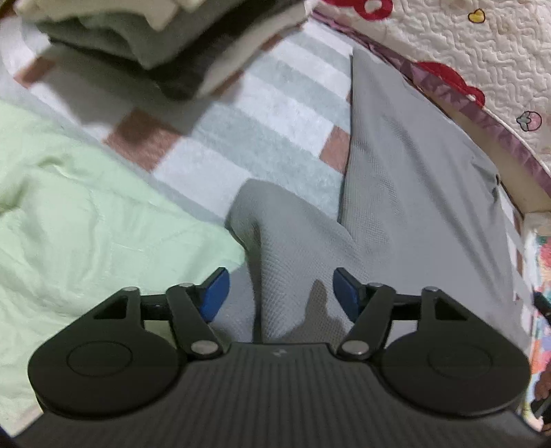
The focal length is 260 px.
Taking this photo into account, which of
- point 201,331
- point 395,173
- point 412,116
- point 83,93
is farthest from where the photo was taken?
point 412,116

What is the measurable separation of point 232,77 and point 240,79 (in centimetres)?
1.1

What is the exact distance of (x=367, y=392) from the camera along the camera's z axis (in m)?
0.043

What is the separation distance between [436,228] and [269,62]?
1.139 ft

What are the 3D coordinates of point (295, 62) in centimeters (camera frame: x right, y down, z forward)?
(2.6, -23.3, 34.7)

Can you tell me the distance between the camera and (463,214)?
0.381 m

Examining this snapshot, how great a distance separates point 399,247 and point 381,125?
0.195 metres

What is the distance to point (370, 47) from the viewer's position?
1.476 feet

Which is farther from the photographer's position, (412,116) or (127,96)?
(412,116)

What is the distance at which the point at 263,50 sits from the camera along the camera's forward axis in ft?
1.094

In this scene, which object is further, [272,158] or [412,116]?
[412,116]

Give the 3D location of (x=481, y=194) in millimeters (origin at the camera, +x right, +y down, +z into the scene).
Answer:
(455, -45, 444)

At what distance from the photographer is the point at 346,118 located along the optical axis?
1.114ft

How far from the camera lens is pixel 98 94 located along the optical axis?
0.721ft

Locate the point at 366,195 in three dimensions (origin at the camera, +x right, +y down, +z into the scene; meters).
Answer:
(0.108, -0.024, 0.302)

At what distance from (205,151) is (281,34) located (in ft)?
0.940

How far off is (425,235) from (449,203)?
0.111 meters

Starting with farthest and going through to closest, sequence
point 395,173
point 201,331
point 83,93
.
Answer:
point 395,173, point 83,93, point 201,331

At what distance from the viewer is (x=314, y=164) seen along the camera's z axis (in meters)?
0.289

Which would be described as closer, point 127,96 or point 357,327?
point 357,327

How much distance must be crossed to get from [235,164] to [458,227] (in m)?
0.373

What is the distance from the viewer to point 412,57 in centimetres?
41.9

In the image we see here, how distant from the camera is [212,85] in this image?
10.11 inches
